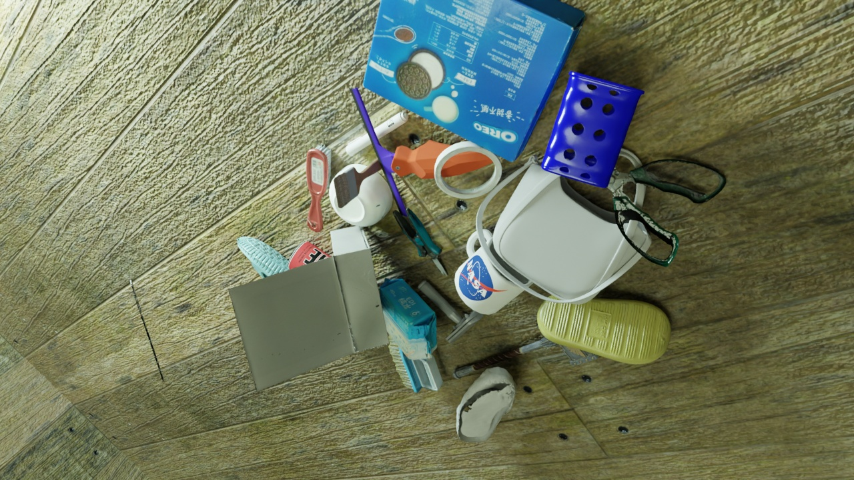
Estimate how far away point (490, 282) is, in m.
0.895
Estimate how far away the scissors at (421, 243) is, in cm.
100.4
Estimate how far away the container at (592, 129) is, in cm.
71.5
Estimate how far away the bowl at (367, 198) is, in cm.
99.9
